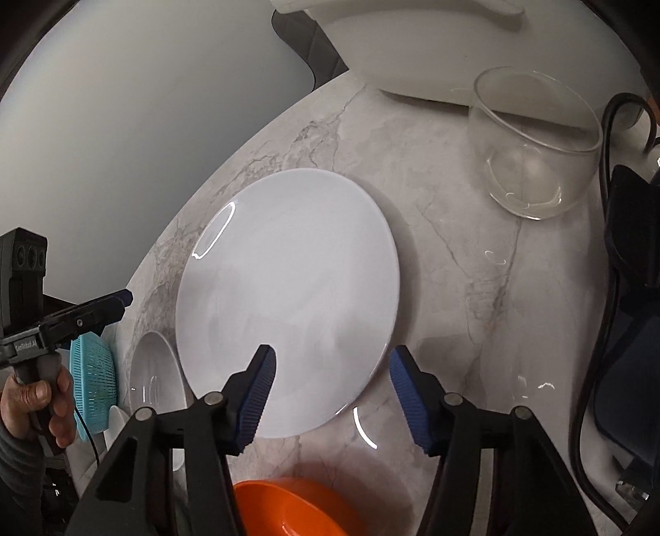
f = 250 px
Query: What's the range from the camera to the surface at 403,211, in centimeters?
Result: Roughly 15.4 centimeters.
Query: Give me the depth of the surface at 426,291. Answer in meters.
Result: The depth is 0.136 meters.
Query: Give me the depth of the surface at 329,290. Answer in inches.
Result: That's 6.3 inches.
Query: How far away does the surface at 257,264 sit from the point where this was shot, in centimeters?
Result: Roughly 19.2 centimeters.
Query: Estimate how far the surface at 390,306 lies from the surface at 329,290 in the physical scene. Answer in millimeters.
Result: roughly 41 millimeters
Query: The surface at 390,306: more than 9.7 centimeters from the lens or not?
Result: Yes.
